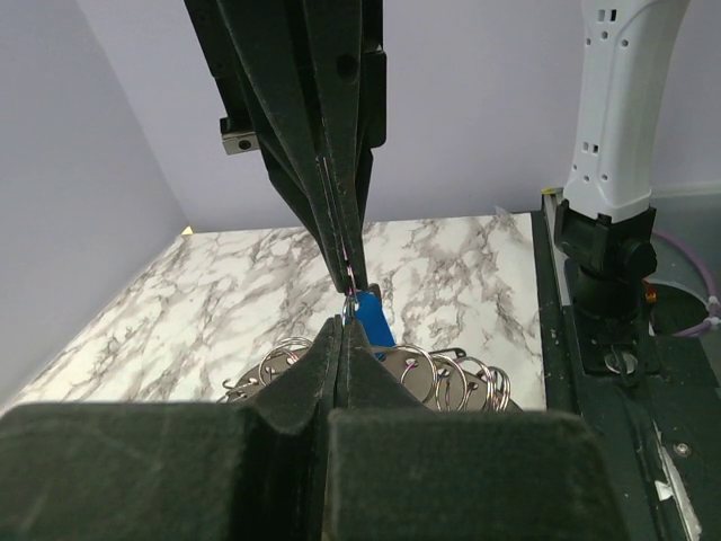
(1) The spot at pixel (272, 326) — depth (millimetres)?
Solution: I'd estimate 628 millimeters.
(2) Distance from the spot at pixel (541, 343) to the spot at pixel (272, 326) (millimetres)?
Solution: Somewhere around 356 millimeters.
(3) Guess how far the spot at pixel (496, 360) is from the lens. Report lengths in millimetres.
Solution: 495 millimeters from the camera.
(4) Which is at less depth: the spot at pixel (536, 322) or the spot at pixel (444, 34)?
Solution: I'd say the spot at pixel (536, 322).
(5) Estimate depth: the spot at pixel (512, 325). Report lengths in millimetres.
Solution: Maybe 533 millimeters.
